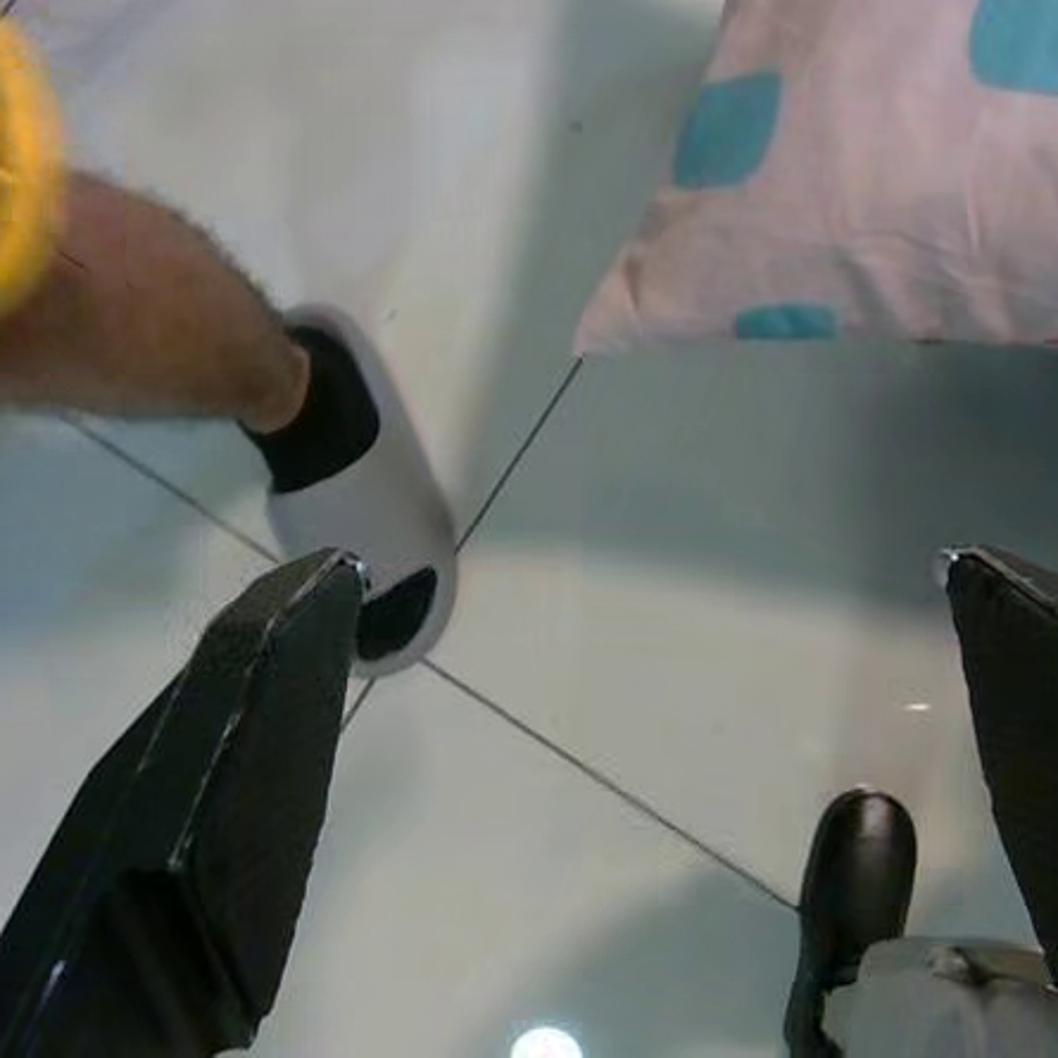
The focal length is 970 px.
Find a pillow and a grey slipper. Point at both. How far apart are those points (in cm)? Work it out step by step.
Pillow: pixel (1054, 131), depth ≈ 26.7 cm
Grey slipper: pixel (410, 533), depth ≈ 74.7 cm
Difference in the image plane ≈ 29.9 cm
Depth difference = 74.7 - 26.7 = 48.0 cm
Total distance = √(difference in the image plane² + depth difference²) = √(29.9² + 48.0²) = 56.6 cm
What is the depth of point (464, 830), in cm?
73.2
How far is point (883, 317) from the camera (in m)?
0.312
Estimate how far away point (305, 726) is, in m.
0.092
